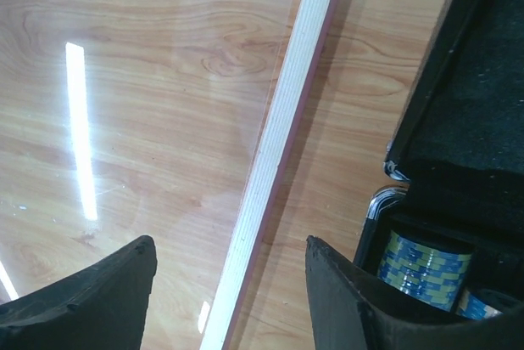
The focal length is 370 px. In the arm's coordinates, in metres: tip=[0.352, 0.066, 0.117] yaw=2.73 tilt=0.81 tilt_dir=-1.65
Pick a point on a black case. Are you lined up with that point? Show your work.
Black case: at (494, 155)
Going straight down, the gripper lands at: (282, 210)
Error right in the image ≈ 0.105 m
Error up in the image ≈ 0.036 m
Image right, in the arm's axes = (cos(yaw), sin(yaw)) = (cos(2.73), sin(2.73)) = (-0.916, 0.400)
Image up, in the arm's axes = (-sin(yaw), cos(yaw)) = (-0.400, -0.916)
Move = error right * image right + error up * image up = 0.105 * (-0.916, 0.400) + 0.036 * (-0.400, -0.916) = (-0.111, 0.009) m
Target = tip + move = (0.352, 0.066) + (-0.111, 0.009) = (0.241, 0.075) m
Length of the move = sqrt((-0.111)^2 + 0.009^2) = 0.111 m
Lined up (within 0.02 m)? 0.111 >= 0.02, so no
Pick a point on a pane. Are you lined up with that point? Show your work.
Pane: at (115, 88)
Going straight down, the gripper lands at: (282, 210)
Error right in the image ≈ -0.128 m
Error up in the image ≈ 0.088 m
Image right, in the arm's axes = (cos(yaw), sin(yaw)) = (cos(2.73), sin(2.73)) = (-0.916, 0.400)
Image up, in the arm's axes = (-sin(yaw), cos(yaw)) = (-0.400, -0.916)
Move = error right * image right + error up * image up = -0.128 * (-0.916, 0.400) + 0.088 * (-0.400, -0.916) = (0.082, -0.132) m
Target = tip + move = (0.352, 0.066) + (0.082, -0.132) = (0.434, -0.066) m
Length of the move = sqrt(0.082^2 + (-0.132)^2) = 0.155 m
Lined up (within 0.02 m)? 0.155 >= 0.02, so no
